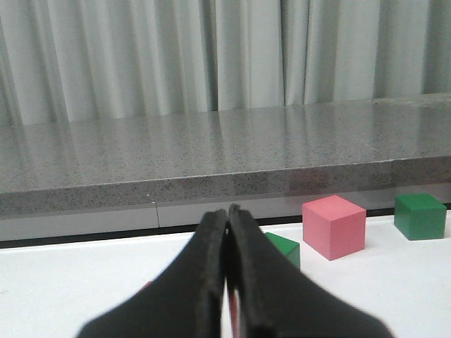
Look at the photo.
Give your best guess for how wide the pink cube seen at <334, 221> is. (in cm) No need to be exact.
Something like 8 centimetres.
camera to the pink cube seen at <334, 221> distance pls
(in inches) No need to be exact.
Roughly 18 inches.
